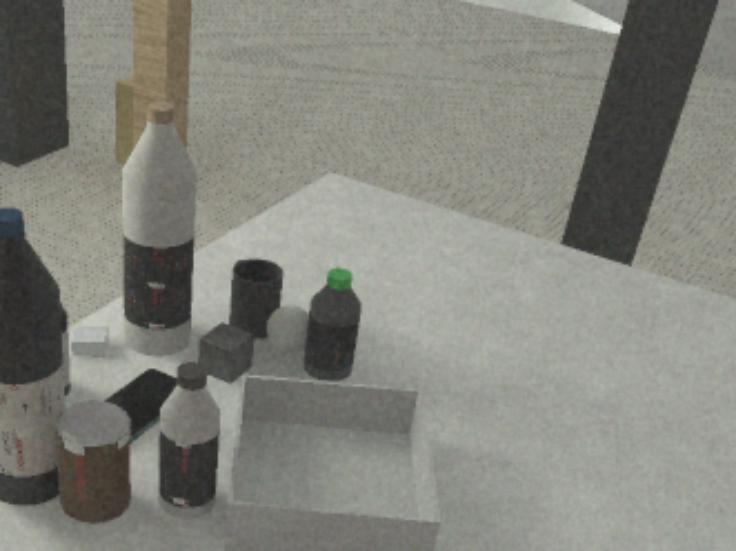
The distance of the can at (94, 461) from the bottle at (332, 329) is about 39 cm.
Comparing the bottle at (332, 329) with the can at (94, 461), the nearer to the camera is the can.
The spot at (670, 34) sits deeper in the scene than the spot at (299, 389), by 113 cm.
